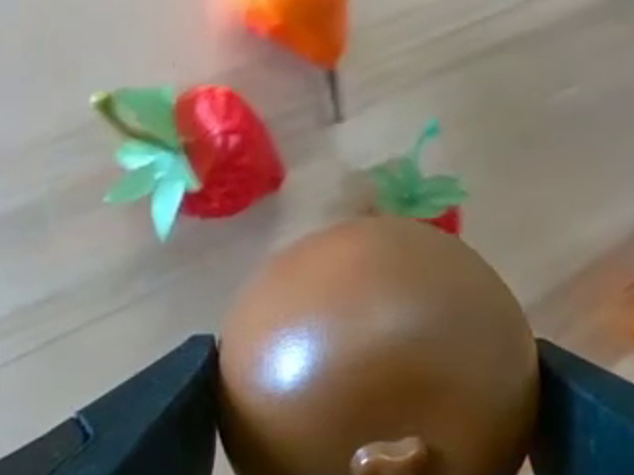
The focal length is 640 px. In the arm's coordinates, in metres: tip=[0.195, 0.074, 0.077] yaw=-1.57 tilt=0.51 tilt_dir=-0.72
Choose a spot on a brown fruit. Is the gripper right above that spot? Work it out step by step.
Brown fruit: at (377, 354)
Where the gripper would land: (364, 373)
Error right in the image ≈ -0.011 m, ignoring height (the point only appears right of the landing spot because of the viewpoint)
Error up in the image ≈ 0.006 m
Image right, in the arm's axes = (cos(yaw), sin(yaw)) = (cos(-1.57), sin(-1.57)) = (0.001, -1.000)
Image up, in the arm's axes = (-sin(yaw), cos(yaw)) = (1.000, 0.001)
Move = error right × image right + error up × image up = -0.011 × (0.001, -1.000) + 0.006 × (1.000, 0.001) = (0.006, 0.011) m
New position = tip + move = (0.195, 0.074) + (0.006, 0.011) = (0.201, 0.085) m
Distance to move = √(0.006² + 0.011²) = 0.013 m
Lined up (within 0.02 m)? 0.013 < 0.02, so yes
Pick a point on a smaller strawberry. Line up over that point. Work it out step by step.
Smaller strawberry: at (417, 197)
Where the gripper would land: (364, 373)
Error right in the image ≈ 0.041 m
Error up in the image ≈ 0.039 m
Image right, in the arm's axes = (cos(yaw), sin(yaw)) = (cos(-1.57), sin(-1.57)) = (0.001, -1.000)
Image up, in the arm's axes = (-sin(yaw), cos(yaw)) = (1.000, 0.001)
Move = error right × image right + error up × image up = 0.041 × (0.001, -1.000) + 0.039 × (1.000, 0.001) = (0.039, -0.041) m
New position = tip + move = (0.195, 0.074) + (0.039, -0.041) = (0.234, 0.033) m
Distance to move = √(0.039² + (-0.041)²) = 0.057 m
Already lined up (within 0.02 m)? 0.057 ≥ 0.02, so no
